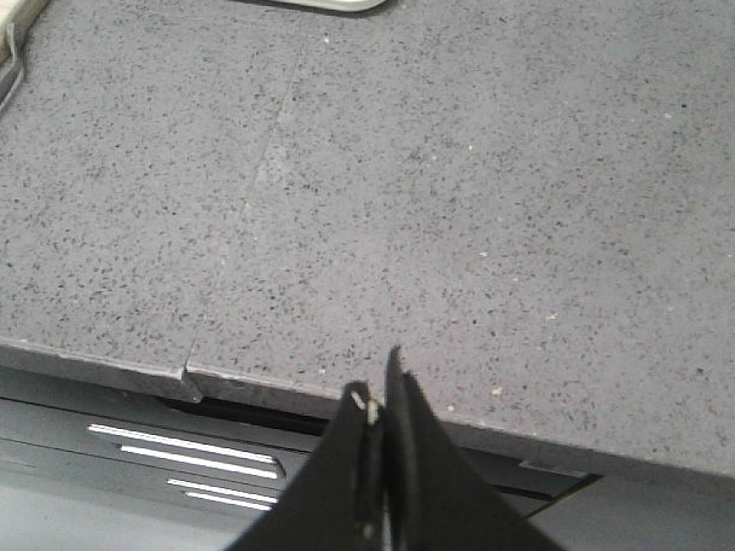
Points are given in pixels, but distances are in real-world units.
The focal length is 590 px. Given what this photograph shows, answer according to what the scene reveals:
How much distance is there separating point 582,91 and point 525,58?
42 mm

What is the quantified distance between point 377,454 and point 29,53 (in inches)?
15.10

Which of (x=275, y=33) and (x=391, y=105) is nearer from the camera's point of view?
(x=391, y=105)

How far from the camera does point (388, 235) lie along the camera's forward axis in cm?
30.7

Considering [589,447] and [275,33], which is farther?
[275,33]

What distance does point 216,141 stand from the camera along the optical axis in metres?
0.335

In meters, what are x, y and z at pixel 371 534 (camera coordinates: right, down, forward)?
(0.001, 0.033, 0.077)

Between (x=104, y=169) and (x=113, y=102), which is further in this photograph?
(x=113, y=102)

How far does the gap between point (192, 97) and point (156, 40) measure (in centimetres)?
5.6

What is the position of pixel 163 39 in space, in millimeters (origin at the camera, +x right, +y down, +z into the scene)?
(-128, -149, 375)

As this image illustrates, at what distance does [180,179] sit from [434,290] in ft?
0.490

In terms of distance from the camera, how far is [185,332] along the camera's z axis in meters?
0.278

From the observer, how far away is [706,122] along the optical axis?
34.9 centimetres

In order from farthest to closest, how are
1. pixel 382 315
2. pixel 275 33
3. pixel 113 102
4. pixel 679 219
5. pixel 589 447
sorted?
1. pixel 275 33
2. pixel 113 102
3. pixel 679 219
4. pixel 382 315
5. pixel 589 447

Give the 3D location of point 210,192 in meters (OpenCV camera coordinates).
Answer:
(-0.084, -0.044, 0.318)

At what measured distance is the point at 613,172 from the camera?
33.0cm

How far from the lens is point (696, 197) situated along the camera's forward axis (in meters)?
0.322

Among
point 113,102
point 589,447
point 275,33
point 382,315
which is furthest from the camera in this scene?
point 275,33

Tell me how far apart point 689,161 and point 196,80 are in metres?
0.289

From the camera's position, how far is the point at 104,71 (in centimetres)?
36.1

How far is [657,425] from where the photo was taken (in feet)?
0.855

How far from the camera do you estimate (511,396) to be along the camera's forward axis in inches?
10.48

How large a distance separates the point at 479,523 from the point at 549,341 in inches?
8.77
